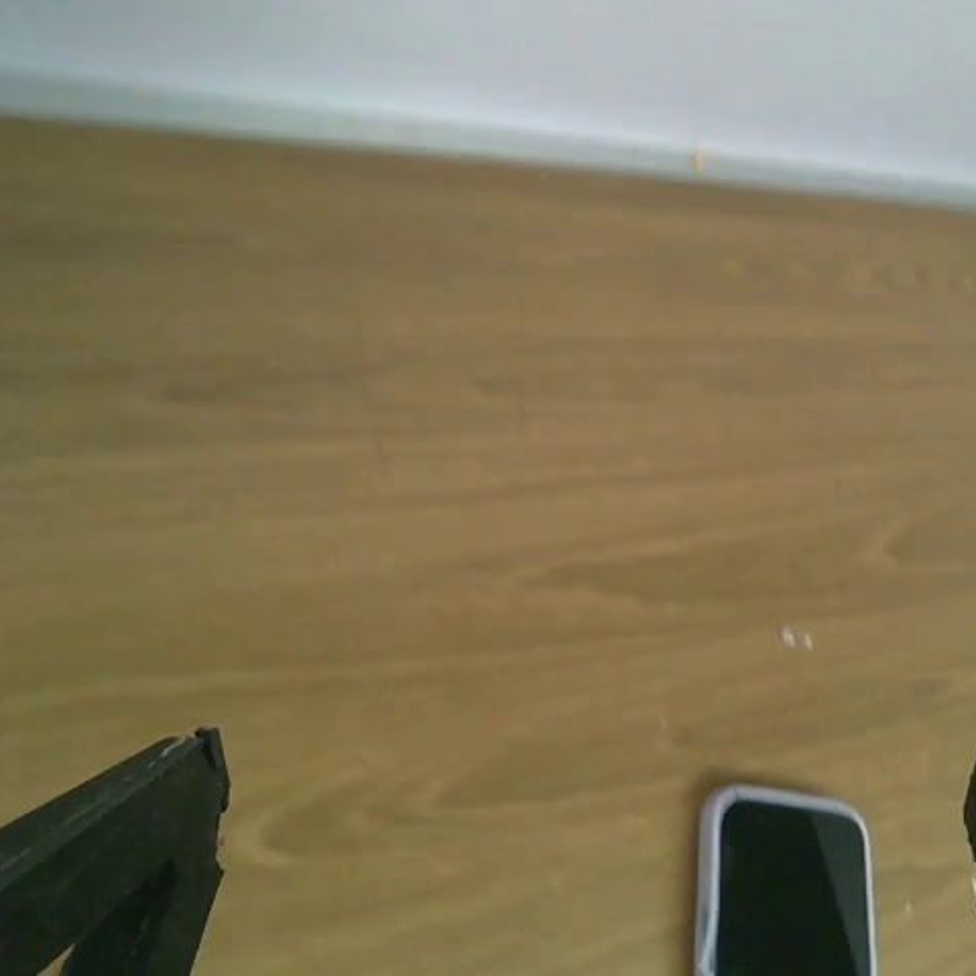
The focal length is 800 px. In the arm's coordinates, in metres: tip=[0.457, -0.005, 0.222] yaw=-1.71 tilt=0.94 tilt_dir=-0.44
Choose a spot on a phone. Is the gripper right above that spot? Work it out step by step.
Phone: at (785, 889)
Where the gripper would land: (370, 836)
Offset right in the image ≈ 0.157 m
Offset up in the image ≈ -0.020 m
Image right, in the arm's axes = (cos(yaw), sin(yaw)) = (cos(-1.71), sin(-1.71)) = (-0.139, -0.990)
Image up, in the arm's axes = (-sin(yaw), cos(yaw)) = (0.990, -0.139)
Move = offset right × image right + offset up × image up = 0.157 × (-0.139, -0.990) + (-0.020) × (0.990, -0.139) = (-0.042, -0.153) m
Target = tip + move = (0.457, -0.005) + (-0.042, -0.153) = (0.415, -0.158) m
Distance to move = √((-0.042)² + (-0.153)²) = 0.159 m
Lined up (within 0.02 m)? 0.159 ≥ 0.02, so no
